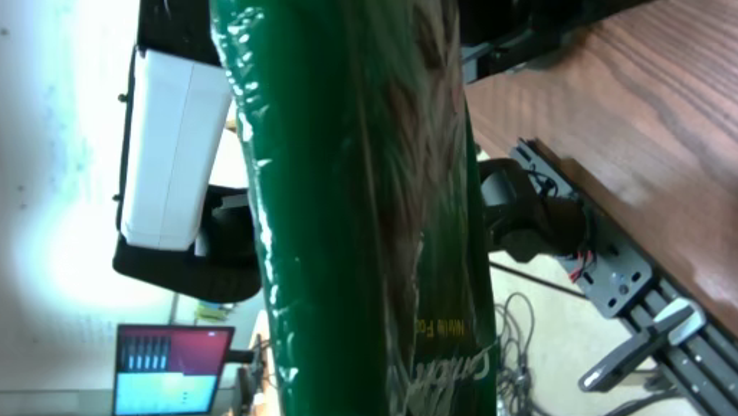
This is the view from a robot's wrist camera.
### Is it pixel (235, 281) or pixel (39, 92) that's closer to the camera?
pixel (235, 281)

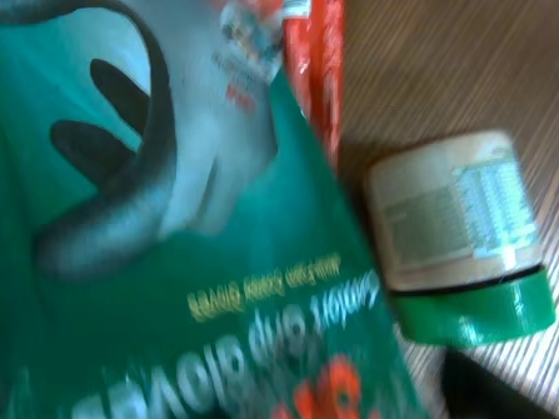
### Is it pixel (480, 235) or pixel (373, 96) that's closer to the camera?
pixel (480, 235)

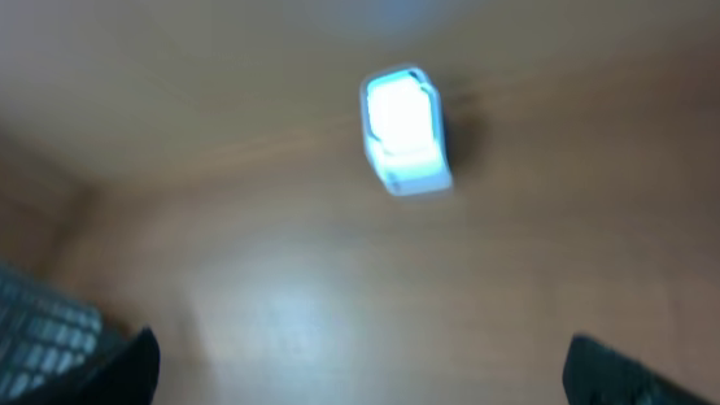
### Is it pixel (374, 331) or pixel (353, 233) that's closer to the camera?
pixel (374, 331)

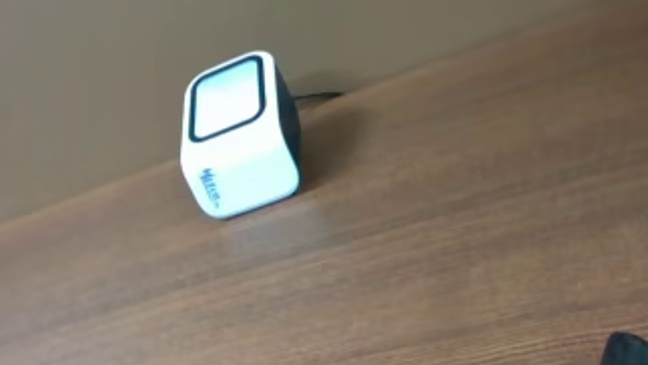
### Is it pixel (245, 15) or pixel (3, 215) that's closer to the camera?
pixel (245, 15)

